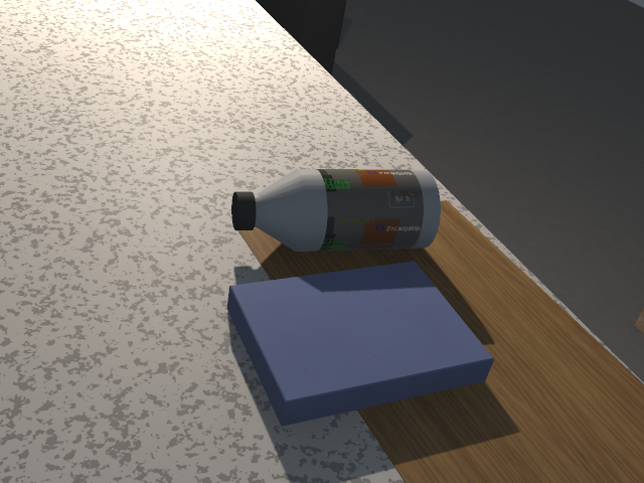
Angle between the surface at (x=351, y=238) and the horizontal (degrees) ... 78
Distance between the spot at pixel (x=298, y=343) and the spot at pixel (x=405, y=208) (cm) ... 15.9
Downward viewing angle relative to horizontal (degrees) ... 34
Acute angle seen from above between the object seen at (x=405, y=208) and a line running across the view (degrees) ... 15
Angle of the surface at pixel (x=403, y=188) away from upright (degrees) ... 64
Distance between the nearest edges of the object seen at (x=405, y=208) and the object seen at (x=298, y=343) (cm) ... 2.4
